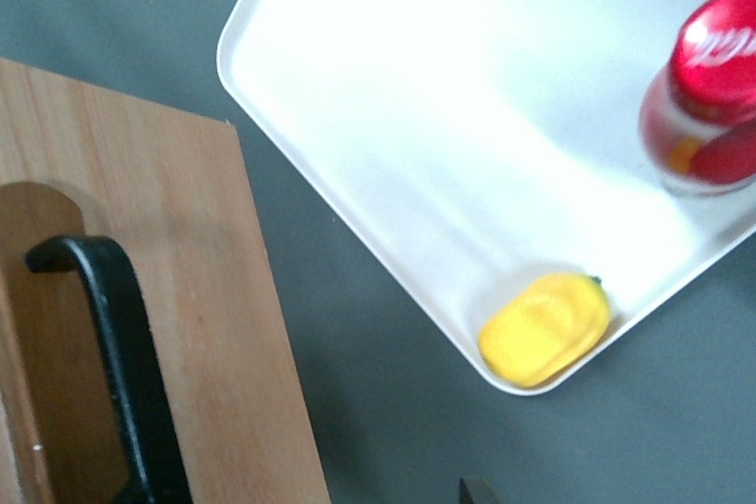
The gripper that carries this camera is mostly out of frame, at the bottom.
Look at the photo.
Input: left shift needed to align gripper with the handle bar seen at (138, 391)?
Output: yes
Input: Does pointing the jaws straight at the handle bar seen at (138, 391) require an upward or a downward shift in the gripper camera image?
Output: In the picture, up.
